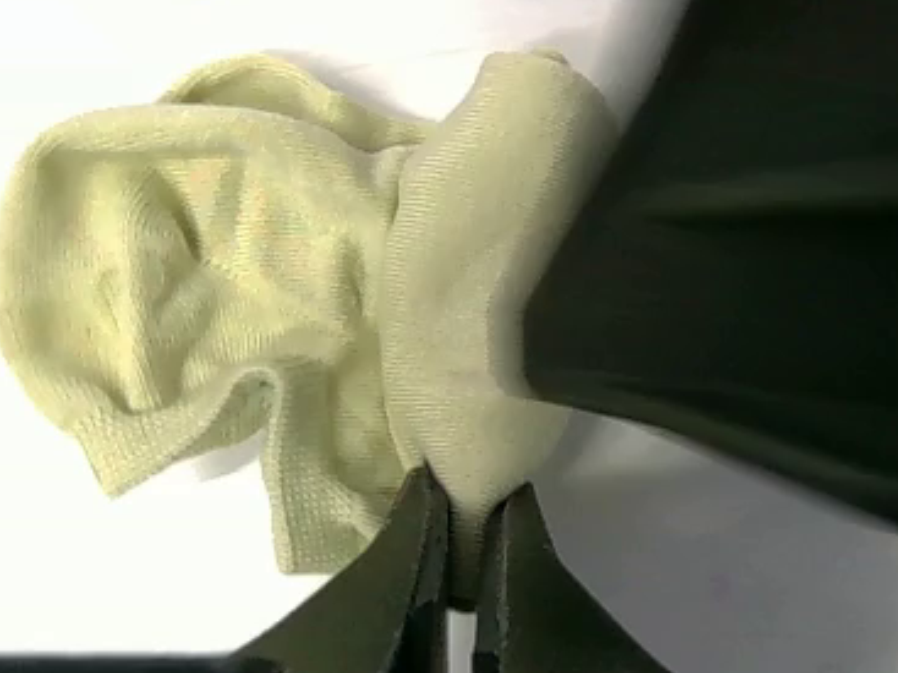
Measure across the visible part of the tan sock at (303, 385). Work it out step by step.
True size ~ 8.0 cm
Edges: (300, 69), (305, 573)
Apparent size = sqrt((305 - 300)**2 + (573 - 69)**2) = 504 px
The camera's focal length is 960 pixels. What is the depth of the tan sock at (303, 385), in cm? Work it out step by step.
Depth = focal length * true size / apparent size = 960 * 8.0 / 504 = 15.2 cm
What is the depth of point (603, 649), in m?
0.082
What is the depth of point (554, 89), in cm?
13.5
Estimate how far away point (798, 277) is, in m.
0.081
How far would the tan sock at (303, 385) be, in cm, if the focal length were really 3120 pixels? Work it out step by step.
Depth = focal length * true size / apparent size = 3120 * 8.0 / 504 = 49.5 cm
